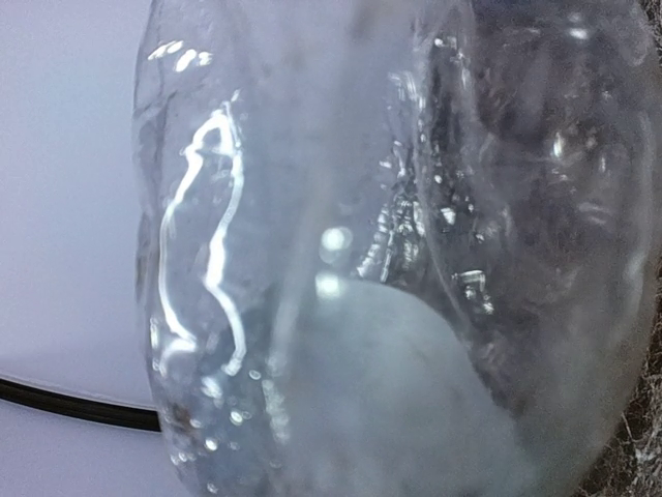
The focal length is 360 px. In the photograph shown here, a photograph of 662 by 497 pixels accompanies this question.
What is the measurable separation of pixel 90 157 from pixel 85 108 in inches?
3.46

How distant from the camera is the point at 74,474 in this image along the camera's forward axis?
35.6 centimetres

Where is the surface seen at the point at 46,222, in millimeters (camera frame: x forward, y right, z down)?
(468, -462, -46)

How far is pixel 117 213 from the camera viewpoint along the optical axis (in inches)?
20.12

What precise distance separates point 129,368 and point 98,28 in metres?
0.605

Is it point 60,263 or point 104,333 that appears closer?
point 60,263

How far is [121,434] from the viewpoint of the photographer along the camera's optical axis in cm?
49.3

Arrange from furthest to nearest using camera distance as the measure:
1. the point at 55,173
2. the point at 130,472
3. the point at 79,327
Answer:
the point at 79,327
the point at 55,173
the point at 130,472

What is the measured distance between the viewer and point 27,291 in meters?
0.466

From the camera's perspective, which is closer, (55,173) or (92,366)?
(55,173)

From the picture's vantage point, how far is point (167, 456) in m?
0.480

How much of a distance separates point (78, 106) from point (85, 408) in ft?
1.733

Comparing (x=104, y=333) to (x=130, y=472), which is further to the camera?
(x=104, y=333)

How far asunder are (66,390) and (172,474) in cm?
26.4

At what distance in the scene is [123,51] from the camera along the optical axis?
0.475 m

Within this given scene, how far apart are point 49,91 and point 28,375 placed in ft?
1.676

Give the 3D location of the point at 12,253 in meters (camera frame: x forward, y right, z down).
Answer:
(0.450, -0.534, 0.006)

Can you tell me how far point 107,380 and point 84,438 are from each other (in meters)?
0.118

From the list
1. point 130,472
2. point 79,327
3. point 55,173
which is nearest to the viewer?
point 130,472

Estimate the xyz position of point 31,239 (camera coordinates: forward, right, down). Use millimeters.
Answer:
(461, -493, -17)

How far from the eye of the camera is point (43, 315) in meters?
0.480

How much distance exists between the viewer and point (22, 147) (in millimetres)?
435

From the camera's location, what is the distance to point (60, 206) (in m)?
0.475
